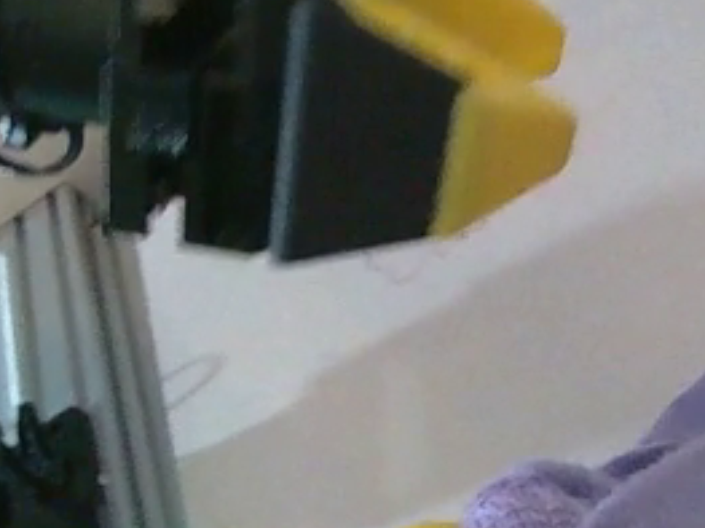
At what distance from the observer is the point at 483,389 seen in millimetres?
495

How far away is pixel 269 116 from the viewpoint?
216 mm

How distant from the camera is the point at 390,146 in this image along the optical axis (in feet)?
0.694

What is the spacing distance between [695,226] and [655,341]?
0.062m

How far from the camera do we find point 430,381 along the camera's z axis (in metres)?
0.515

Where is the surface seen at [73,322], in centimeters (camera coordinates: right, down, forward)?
(-17.3, 3.6, 68.9)

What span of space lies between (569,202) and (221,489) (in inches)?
8.98

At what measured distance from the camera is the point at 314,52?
0.663ft

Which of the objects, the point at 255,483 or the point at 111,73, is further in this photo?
the point at 255,483

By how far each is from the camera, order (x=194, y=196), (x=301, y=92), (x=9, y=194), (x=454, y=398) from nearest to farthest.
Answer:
(x=301, y=92) → (x=194, y=196) → (x=454, y=398) → (x=9, y=194)

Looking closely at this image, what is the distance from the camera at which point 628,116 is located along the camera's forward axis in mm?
537

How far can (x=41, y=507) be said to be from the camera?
1.765ft

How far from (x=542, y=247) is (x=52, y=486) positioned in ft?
0.946

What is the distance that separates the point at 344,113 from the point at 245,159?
0.027 meters

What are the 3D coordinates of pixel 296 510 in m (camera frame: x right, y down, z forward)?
(-0.025, 0.117, 0.516)

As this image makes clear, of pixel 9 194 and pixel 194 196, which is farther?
pixel 9 194

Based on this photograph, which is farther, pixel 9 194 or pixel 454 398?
pixel 9 194

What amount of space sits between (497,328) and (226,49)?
311 millimetres

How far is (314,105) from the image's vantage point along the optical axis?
208 mm

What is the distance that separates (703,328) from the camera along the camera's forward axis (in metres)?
0.449

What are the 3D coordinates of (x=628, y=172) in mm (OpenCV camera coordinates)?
(139, -46, 517)

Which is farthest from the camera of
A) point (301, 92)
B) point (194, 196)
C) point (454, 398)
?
point (454, 398)

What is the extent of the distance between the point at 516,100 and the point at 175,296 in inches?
18.14
